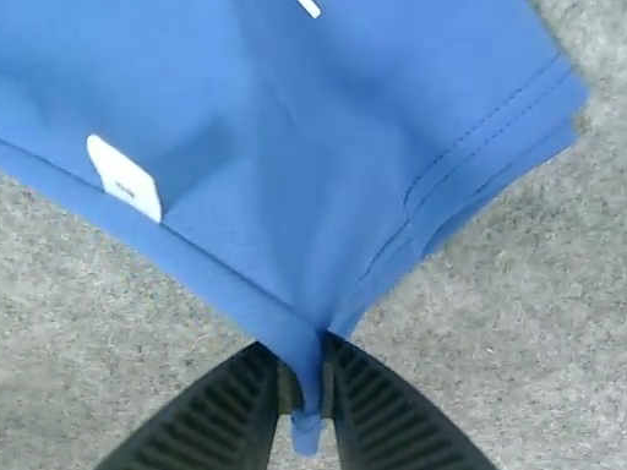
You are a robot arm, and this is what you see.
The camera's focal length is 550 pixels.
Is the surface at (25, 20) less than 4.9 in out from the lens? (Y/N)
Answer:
N.
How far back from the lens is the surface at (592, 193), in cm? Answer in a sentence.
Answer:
Measured from the camera, the surface at (592, 193) is 19.9 cm away.
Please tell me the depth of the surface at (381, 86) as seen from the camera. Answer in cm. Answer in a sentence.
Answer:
The surface at (381, 86) appears at a camera distance of 17.4 cm.
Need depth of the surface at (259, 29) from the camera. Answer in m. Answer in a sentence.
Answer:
The camera is separated from the surface at (259, 29) by 0.168 m.
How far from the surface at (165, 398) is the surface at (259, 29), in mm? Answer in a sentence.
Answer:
A string stretched from the surface at (259, 29) to the surface at (165, 398) would measure 153 mm.
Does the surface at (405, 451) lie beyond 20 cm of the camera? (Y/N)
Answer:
N.
